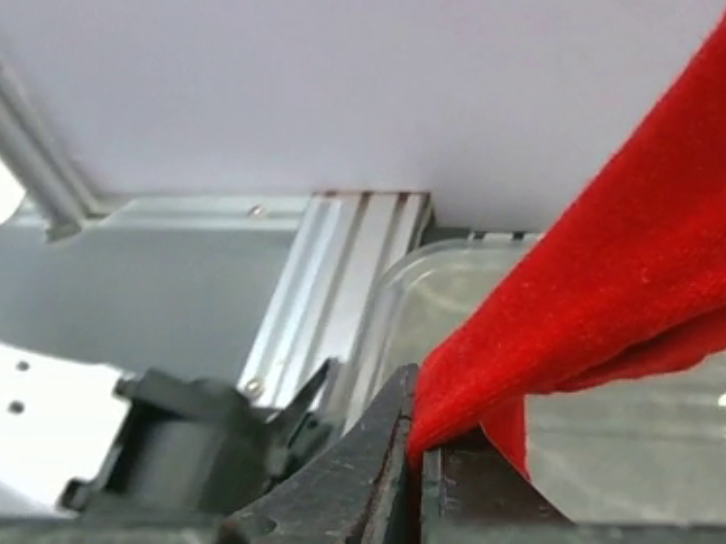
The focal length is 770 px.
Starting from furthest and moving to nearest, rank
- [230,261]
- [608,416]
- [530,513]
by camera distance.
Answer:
[230,261] → [608,416] → [530,513]

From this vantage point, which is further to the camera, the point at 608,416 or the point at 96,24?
the point at 96,24

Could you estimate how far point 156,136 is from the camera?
1.983 ft

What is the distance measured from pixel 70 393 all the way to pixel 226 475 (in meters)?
0.069

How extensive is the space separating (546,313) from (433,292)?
1.388ft

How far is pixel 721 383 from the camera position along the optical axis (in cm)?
42.2

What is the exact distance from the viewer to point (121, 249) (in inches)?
24.72

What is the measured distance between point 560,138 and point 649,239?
43.5 cm

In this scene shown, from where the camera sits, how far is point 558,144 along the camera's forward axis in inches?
20.20

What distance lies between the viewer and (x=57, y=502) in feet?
0.950

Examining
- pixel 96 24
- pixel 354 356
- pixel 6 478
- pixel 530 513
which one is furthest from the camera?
pixel 96 24

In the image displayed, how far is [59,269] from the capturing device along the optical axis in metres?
0.630

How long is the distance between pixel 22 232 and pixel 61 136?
0.326 feet

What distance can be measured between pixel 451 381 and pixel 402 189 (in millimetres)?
485

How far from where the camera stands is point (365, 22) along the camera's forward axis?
1.573ft

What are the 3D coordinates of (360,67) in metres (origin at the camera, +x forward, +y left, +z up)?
(0.508, 0.001, 0.134)

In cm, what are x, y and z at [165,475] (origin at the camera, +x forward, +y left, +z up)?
(31.0, 7.7, -8.0)

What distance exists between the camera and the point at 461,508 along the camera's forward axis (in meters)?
0.080

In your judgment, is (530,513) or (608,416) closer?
(530,513)

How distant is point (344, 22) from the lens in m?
0.483

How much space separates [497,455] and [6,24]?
1.822 ft

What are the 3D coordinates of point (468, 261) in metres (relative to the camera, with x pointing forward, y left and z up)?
(0.530, -0.074, 0.007)

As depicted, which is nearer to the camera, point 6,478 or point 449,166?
point 6,478
